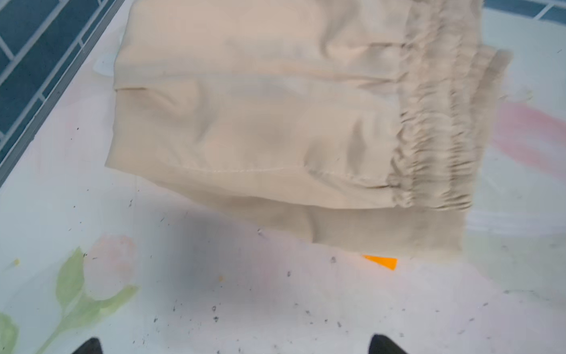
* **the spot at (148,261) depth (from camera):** 188 millimeters
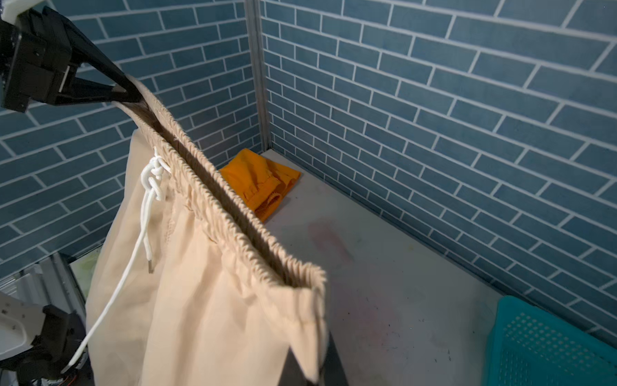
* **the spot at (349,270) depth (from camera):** 627 millimeters
